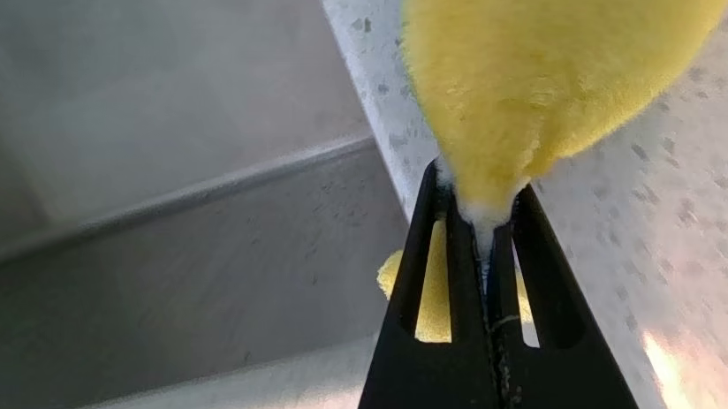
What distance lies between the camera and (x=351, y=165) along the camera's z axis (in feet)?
1.167

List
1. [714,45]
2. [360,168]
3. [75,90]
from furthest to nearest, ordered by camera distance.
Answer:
[75,90]
[360,168]
[714,45]

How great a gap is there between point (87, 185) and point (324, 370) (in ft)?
0.991

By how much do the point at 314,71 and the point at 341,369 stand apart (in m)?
0.222

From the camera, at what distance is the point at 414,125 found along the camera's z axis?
13.4cm

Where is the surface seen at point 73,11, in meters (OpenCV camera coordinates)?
(-0.183, -0.123, 0.376)

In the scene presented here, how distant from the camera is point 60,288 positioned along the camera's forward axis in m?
0.391

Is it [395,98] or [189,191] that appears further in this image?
[189,191]

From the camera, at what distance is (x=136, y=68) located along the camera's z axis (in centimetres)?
38.0

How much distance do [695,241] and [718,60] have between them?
4.4 centimetres

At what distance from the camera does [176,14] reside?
14.28 inches

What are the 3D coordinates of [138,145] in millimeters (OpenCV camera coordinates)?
(-150, -40, 396)

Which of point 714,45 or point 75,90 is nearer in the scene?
point 714,45

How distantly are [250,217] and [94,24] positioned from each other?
159 mm

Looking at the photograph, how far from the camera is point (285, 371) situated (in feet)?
0.604

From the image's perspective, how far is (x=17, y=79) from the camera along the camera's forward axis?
399mm

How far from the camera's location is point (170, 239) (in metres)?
0.382

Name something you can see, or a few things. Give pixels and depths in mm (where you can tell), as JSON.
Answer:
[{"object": "sink", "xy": [117, 142], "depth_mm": 398}, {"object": "sponge", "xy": [550, 26]}]
